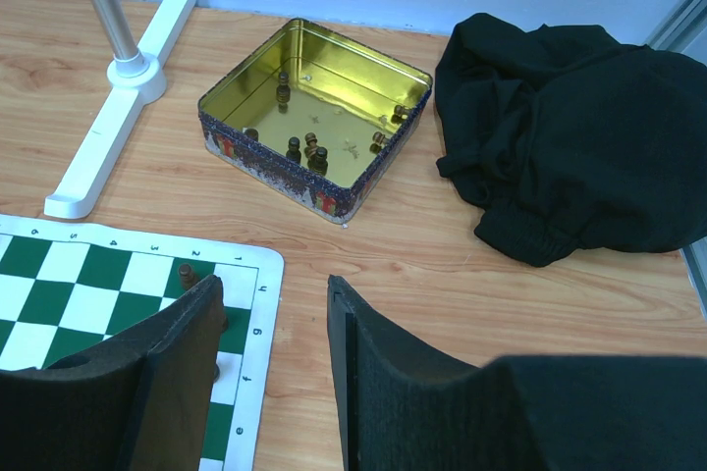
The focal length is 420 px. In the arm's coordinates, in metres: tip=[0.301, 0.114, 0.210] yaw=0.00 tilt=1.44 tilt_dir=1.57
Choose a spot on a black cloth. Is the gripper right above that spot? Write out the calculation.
Black cloth: pixel (573, 110)
Where the gripper would land: (277, 401)
Offset right in the picture ≈ 0.225 m
Offset up in the picture ≈ 0.192 m
Picture right, in the arm's axes = (cos(yaw), sin(yaw)) = (cos(0.00), sin(0.00)) = (1.000, 0.000)
Picture up, in the arm's axes = (-sin(yaw), cos(yaw)) = (0.000, 1.000)
Move = offset right × picture right + offset up × picture up = 0.225 × (1.000, 0.000) + 0.192 × (0.000, 1.000) = (0.225, 0.192) m
Goal = tip + move = (0.301, 0.114) + (0.225, 0.192) = (0.526, 0.306) m
Distance to move = √(0.225² + 0.192²) = 0.296 m
Lined up (within 0.02 m)? 0.296 ≥ 0.02, so no
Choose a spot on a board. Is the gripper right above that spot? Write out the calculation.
Board: pixel (73, 280)
Where the gripper would land: (277, 401)
Offset right in the picture ≈ -0.173 m
Offset up in the picture ≈ 0.093 m
Picture right, in the arm's axes = (cos(yaw), sin(yaw)) = (cos(0.00), sin(0.00)) = (1.000, 0.000)
Picture up, in the arm's axes = (-sin(yaw), cos(yaw)) = (0.000, 1.000)
Move = offset right × picture right + offset up × picture up = -0.173 × (1.000, 0.000) + 0.093 × (0.000, 1.000) = (-0.173, 0.093) m
Goal = tip + move = (0.301, 0.114) + (-0.173, 0.093) = (0.128, 0.207) m
Distance to move = √((-0.173)² + 0.093²) = 0.196 m
Lined up (within 0.02 m)? 0.196 ≥ 0.02, so no
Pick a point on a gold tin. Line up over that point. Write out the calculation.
Gold tin: pixel (351, 95)
Where the gripper would land: (277, 401)
Offset right in the picture ≈ 0.075 m
Offset up in the picture ≈ 0.318 m
Picture right, in the arm's axes = (cos(yaw), sin(yaw)) = (cos(0.00), sin(0.00)) = (1.000, 0.000)
Picture up, in the arm's axes = (-sin(yaw), cos(yaw)) = (0.000, 1.000)
Move = offset right × picture right + offset up × picture up = 0.075 × (1.000, 0.000) + 0.318 × (0.000, 1.000) = (0.075, 0.318) m
Goal = tip + move = (0.301, 0.114) + (0.075, 0.318) = (0.376, 0.432) m
Distance to move = √(0.075² + 0.318²) = 0.327 m
Lined up before moving (within 0.02 m)? 0.327 ≥ 0.02, so no
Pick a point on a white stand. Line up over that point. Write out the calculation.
White stand: pixel (134, 71)
Where the gripper would land: (277, 401)
Offset right in the picture ≈ -0.154 m
Offset up in the picture ≈ 0.311 m
Picture right, in the arm's axes = (cos(yaw), sin(yaw)) = (cos(0.00), sin(0.00)) = (1.000, 0.000)
Picture up, in the arm's axes = (-sin(yaw), cos(yaw)) = (0.000, 1.000)
Move = offset right × picture right + offset up × picture up = -0.154 × (1.000, 0.000) + 0.311 × (0.000, 1.000) = (-0.154, 0.311) m
Goal = tip + move = (0.301, 0.114) + (-0.154, 0.311) = (0.147, 0.425) m
Distance to move = √((-0.154)² + 0.311²) = 0.347 m
Lined up before moving (within 0.02 m)? 0.347 ≥ 0.02, so no
